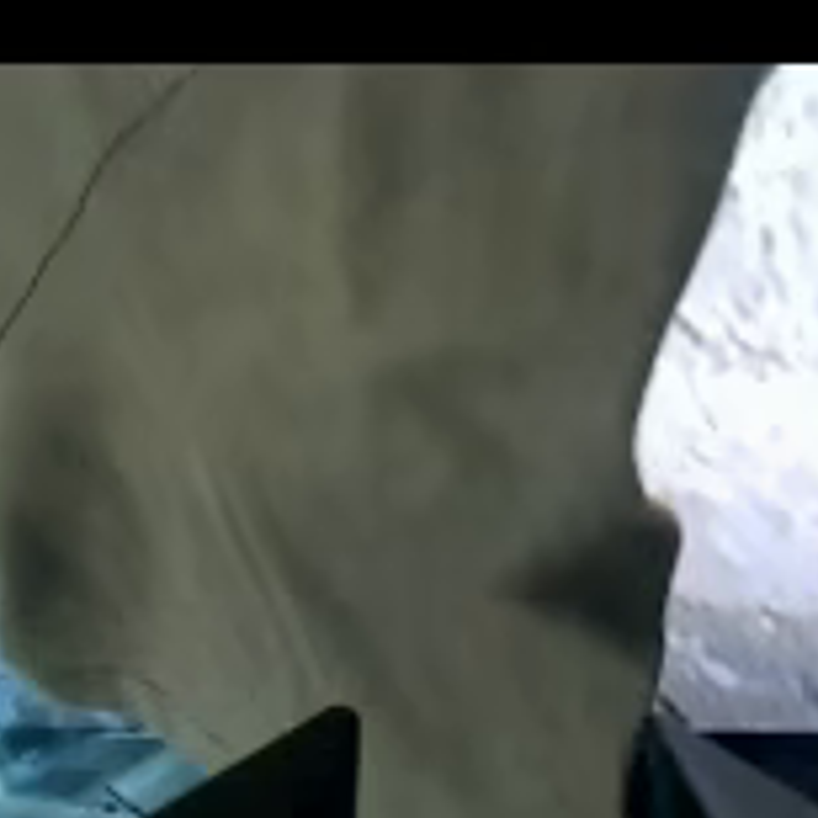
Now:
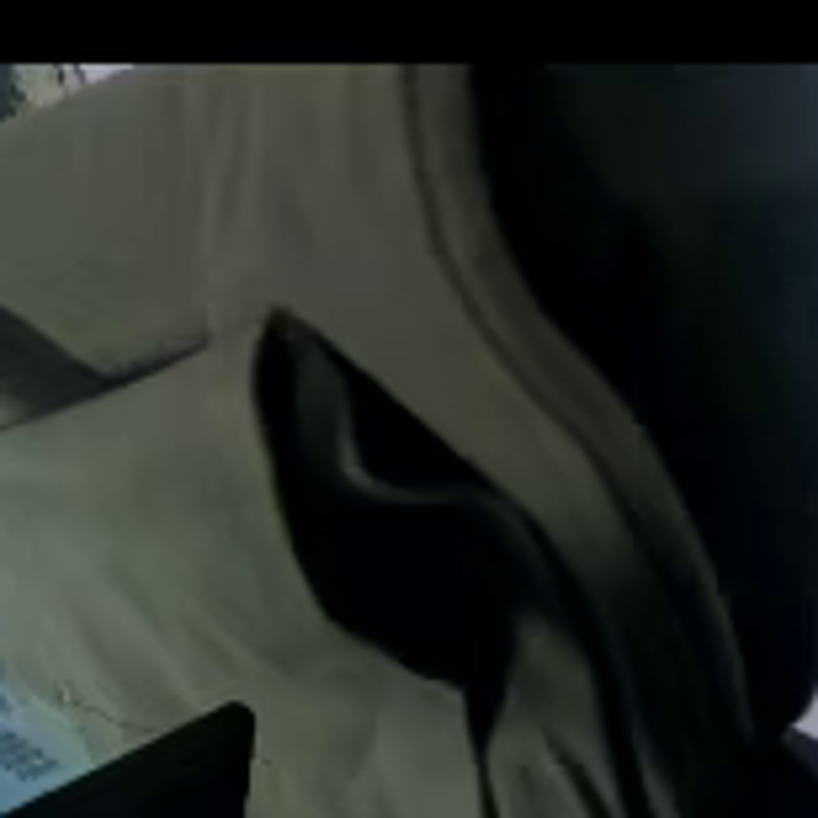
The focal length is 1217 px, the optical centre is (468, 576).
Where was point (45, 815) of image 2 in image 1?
on the gripper
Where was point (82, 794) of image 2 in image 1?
on the gripper
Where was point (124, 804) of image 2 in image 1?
on the gripper
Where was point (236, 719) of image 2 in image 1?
on the gripper
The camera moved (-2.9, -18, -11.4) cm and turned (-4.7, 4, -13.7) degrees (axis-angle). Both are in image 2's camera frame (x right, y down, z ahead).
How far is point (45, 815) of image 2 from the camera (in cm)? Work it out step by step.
In image 1: it moves with the camera, so can't triangulate
Depth by eye ≈ 12.4 cm
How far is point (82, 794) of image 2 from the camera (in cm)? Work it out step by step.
In image 1: it moves with the camera, so can't triangulate
Depth by eye ≈ 13.0 cm
